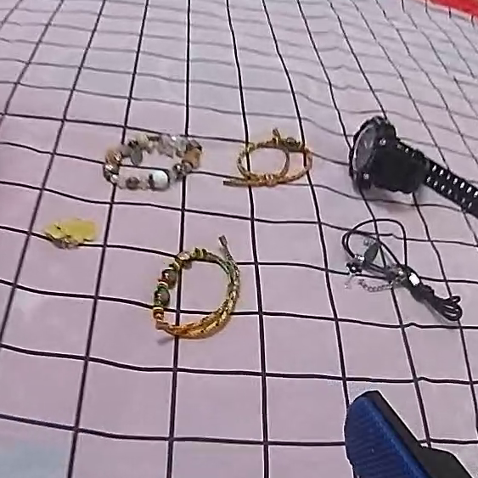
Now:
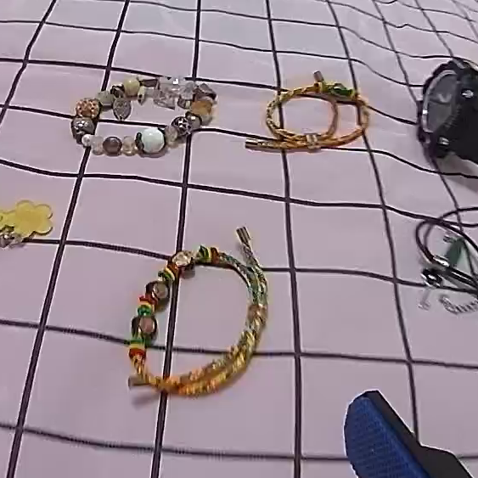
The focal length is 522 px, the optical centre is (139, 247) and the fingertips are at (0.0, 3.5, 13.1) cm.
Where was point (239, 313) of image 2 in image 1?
[222, 289]
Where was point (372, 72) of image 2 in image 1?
[317, 127]
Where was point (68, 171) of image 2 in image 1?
[103, 200]
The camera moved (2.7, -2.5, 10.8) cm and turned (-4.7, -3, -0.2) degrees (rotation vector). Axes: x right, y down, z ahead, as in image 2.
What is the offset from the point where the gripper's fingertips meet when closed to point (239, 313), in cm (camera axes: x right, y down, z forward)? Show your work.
Match in image 1: (222, 289)
Lens distortion: small
Without the rotation = (222, 289) rotated by (4.7, 3, 0.2) degrees = (250, 247)
Shift in y = 247 - 313 = -66 px
Pixels from centre = 247 - 247 = 0 px
Depth = (focal length × move down - pixels from centre × move ahead) / shift = (522 × (-2.5) - 0 × 10.8) / (-66) = (-1305 - 0) / (-66) = -1305 / (-66) = 19.8 cm
Right of the camera = (x - centre x) × depth / focal length = (239 - 139) × 19.8 / 522 = 3.8 cm
Down from the camera = (y - centre y) × depth / focal length = (313 - 247) × 19.8 / 522 = 2.5 cm
From the fingertips = (right, down, depth) - fingertips = (3.8, 2.5, 19.8) - (0.0, 3.5, 13.1) = (3.8, -1.0, 6.7) cm
Between the fingers? no
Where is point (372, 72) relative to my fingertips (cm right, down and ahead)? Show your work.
Match in image 1: (317, 127)
Lens distortion: too large to triangulate
Depth ≈ 29.1 cm
Right of the camera ≈ 14.6 cm
Down from the camera ≈ -11.0 cm
From the fingertips = (right, down, depth) - fingertips = (14.6, -11.0, 29.1) - (0.0, 3.5, 13.1) = (14.6, -14.5, 16.0) cm
Between the fingers? no
